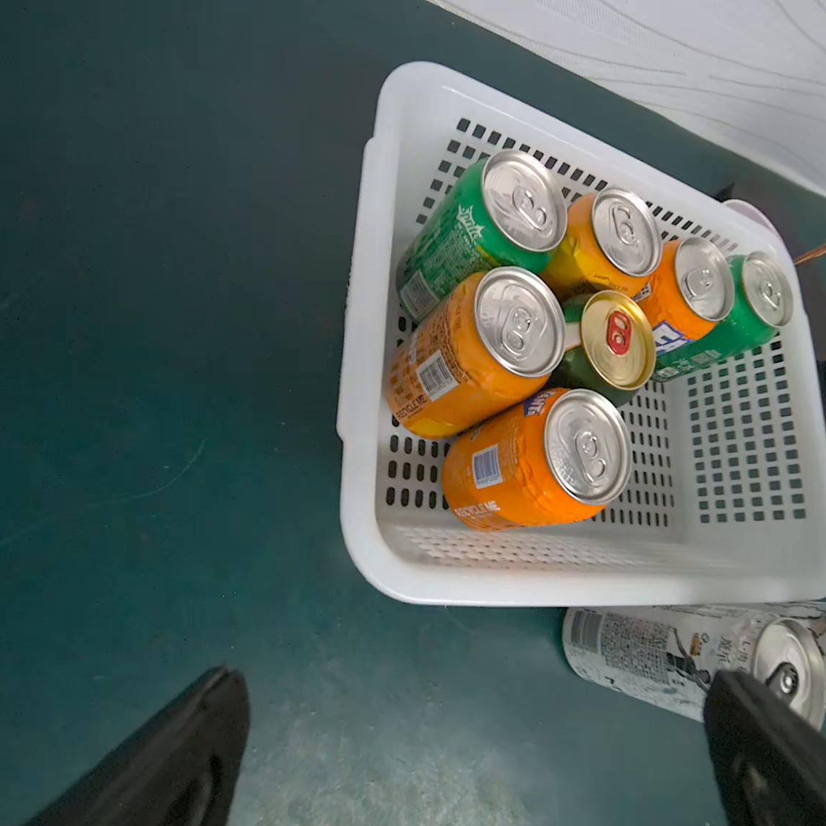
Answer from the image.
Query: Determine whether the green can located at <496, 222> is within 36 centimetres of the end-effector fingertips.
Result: yes
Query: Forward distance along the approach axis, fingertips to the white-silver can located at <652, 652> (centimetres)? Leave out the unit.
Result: 12.4
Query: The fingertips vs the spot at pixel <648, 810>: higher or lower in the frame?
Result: higher
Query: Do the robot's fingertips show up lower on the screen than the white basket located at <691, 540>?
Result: yes
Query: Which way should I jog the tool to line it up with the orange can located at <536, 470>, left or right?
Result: right
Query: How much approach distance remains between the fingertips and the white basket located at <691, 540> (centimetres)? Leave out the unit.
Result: 25.6
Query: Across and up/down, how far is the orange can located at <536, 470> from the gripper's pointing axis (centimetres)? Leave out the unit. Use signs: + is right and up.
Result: (2.8, -3.4)
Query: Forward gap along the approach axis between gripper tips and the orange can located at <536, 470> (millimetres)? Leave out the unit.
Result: 133
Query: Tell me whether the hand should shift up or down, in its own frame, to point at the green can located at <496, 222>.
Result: up
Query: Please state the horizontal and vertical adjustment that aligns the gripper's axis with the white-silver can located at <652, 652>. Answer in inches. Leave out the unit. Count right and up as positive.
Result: (3.8, -5.5)
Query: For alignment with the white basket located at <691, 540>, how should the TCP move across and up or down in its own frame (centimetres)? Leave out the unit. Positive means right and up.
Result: (17.6, -17.5)
